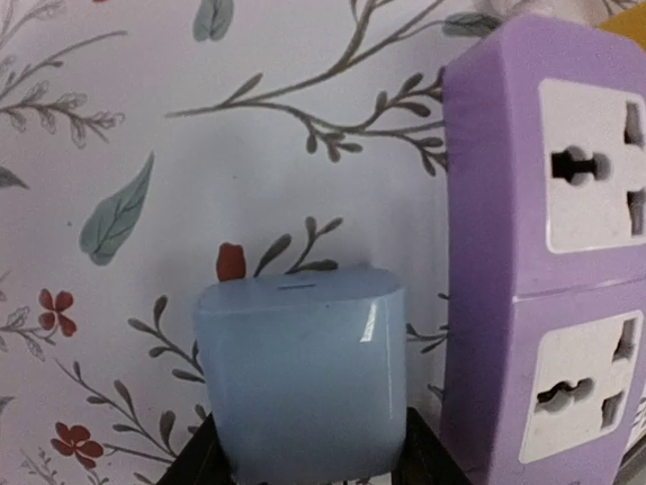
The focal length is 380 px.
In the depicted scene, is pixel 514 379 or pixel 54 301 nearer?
pixel 514 379

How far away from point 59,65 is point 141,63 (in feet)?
0.088

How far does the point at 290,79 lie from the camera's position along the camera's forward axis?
0.087 metres

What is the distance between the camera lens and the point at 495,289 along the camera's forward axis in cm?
7.1

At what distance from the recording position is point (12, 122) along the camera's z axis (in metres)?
0.081

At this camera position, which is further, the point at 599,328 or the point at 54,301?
the point at 54,301

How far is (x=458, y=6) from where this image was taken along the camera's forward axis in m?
0.087

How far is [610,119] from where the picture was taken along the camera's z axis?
2.46 inches

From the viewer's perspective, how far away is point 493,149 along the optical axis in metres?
0.068

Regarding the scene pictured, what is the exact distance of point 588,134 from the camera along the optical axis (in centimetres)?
6.2

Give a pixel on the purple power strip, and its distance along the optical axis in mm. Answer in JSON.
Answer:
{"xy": [564, 249], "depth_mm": 65}

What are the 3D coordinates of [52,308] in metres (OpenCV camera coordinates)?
(-0.076, 0.019, 0.089)

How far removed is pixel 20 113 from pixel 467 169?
4.72 inches

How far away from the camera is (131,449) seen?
9.5cm

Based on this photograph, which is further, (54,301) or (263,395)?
(54,301)

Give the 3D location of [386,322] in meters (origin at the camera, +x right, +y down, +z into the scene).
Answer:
(0.012, 0.015, 0.068)

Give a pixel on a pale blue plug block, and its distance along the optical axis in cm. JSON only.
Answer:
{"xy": [299, 378], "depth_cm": 6.8}

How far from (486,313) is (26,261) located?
12.0cm
